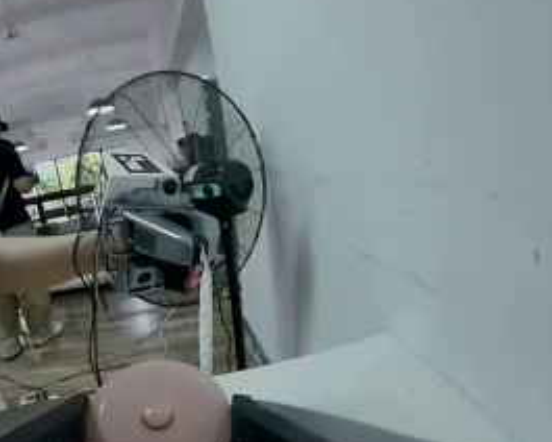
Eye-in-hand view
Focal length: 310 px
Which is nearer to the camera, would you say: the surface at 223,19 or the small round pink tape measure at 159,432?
Should be the small round pink tape measure at 159,432.
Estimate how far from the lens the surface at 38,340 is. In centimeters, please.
Maybe 172.7 cm.
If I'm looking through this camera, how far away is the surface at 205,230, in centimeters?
Depth: 27.6 cm.
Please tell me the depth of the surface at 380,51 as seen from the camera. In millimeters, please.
Somewhere near 552 mm.
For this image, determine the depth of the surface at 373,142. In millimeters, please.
It's roughly 636 mm from the lens.
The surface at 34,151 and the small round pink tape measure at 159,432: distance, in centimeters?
The distance is about 454.8 cm.
